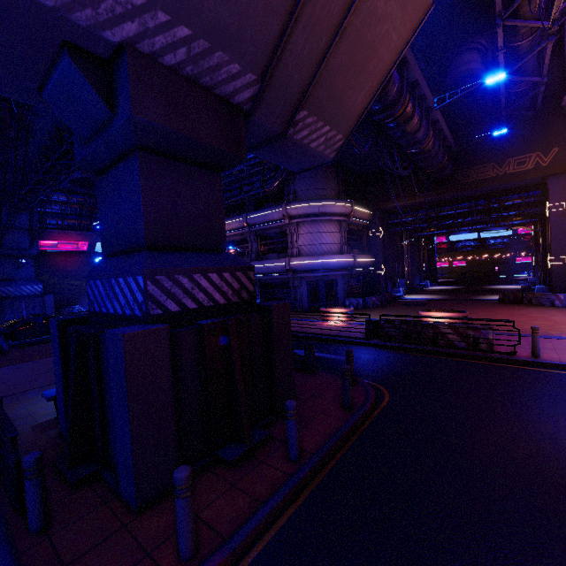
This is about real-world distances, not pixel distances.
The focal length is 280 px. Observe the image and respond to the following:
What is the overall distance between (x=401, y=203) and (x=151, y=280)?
26.7 meters

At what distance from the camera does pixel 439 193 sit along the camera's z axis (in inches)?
964

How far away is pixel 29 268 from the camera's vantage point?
2398cm

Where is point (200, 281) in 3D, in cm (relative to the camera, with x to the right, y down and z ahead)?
(-168, -3, 577)

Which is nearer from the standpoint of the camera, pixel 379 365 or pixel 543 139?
pixel 379 365

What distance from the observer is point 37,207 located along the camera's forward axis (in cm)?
2359

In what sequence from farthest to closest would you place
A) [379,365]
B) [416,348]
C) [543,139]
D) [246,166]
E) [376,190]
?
[376,190], [543,139], [246,166], [416,348], [379,365]

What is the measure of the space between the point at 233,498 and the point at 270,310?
3.53m

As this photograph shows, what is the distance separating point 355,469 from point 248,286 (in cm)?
426

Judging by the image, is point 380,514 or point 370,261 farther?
point 370,261

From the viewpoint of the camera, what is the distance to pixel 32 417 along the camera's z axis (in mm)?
7523

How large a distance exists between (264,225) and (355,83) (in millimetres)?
18160

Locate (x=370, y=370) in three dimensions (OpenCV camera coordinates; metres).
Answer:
(3.06, 3.09, 9.95)

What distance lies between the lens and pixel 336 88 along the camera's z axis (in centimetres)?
813

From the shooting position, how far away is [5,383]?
10.4 meters

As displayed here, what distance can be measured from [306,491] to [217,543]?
5.29 ft

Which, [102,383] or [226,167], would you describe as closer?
[102,383]

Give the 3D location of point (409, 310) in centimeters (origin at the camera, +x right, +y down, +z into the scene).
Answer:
(952, 209, 2122)

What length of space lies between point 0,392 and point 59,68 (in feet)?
34.2

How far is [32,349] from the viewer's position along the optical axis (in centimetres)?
1584

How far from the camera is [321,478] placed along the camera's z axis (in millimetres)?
4965

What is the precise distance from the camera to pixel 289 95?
7.34 metres

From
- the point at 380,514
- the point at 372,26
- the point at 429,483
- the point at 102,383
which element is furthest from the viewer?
the point at 372,26
